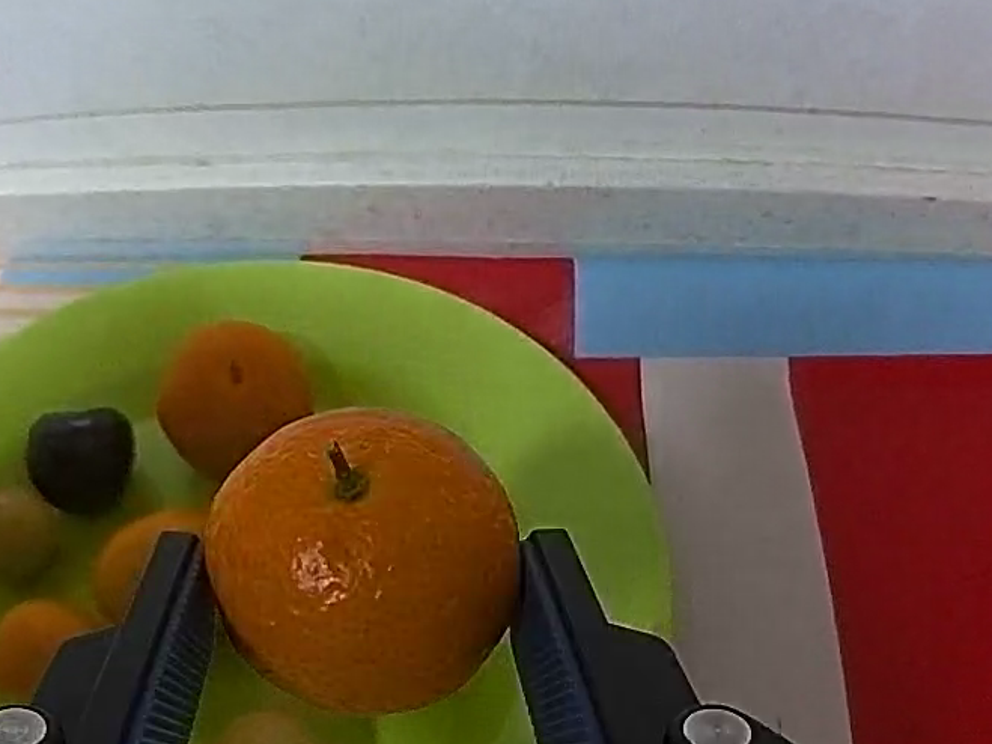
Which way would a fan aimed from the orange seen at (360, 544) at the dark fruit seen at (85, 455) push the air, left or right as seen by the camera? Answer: left
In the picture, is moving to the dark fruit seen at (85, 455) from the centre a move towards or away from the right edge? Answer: away from
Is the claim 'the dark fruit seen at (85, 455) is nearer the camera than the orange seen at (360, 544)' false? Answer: yes
